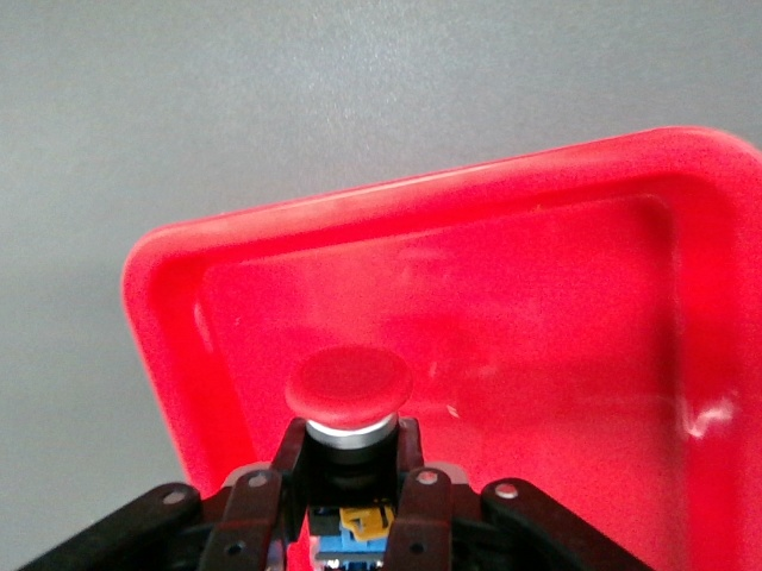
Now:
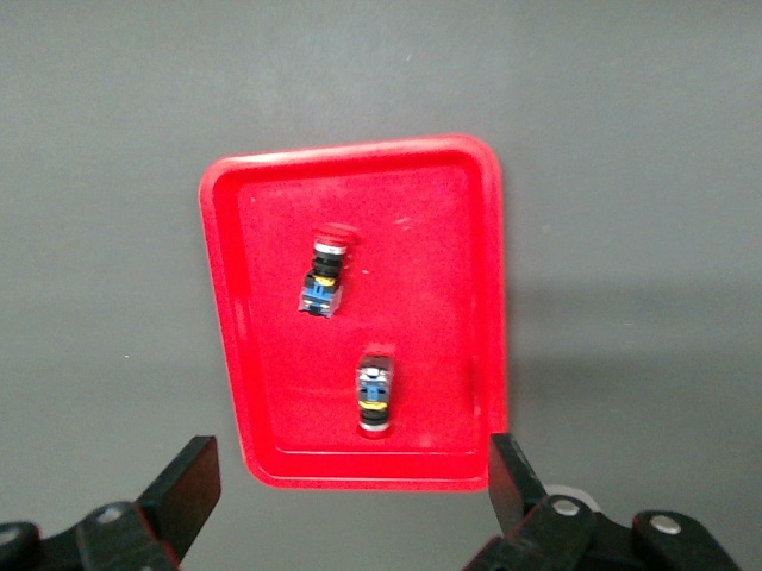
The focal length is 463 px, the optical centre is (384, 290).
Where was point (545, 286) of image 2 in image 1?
out of view
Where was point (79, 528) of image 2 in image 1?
on the gripper
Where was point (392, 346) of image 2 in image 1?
hidden
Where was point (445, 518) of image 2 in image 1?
out of view
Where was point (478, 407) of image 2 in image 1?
out of view
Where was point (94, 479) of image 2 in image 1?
out of view
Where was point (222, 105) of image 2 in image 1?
[148, 122]
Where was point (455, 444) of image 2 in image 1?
out of view
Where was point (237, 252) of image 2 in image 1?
[215, 389]
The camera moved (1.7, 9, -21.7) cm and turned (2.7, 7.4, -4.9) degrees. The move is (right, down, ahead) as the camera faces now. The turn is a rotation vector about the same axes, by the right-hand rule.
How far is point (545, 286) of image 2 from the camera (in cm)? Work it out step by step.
Match in image 1: out of view, so can't triangulate
Depth by eye ≈ 41.9 cm
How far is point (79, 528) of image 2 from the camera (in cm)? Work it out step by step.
Match in image 1: it moves with the camera, so can't triangulate
Depth by eye ≈ 10.2 cm
